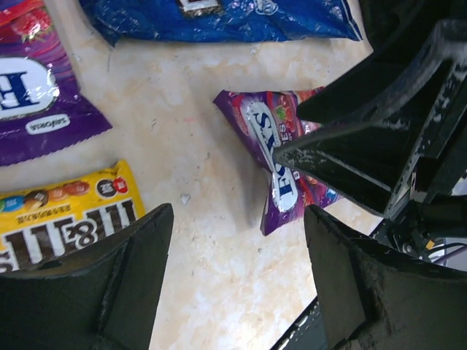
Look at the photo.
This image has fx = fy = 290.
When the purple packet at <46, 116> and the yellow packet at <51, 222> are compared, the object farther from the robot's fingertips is the purple packet.
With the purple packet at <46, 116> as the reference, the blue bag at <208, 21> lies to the right in the picture.
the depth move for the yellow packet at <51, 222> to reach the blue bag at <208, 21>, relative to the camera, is farther
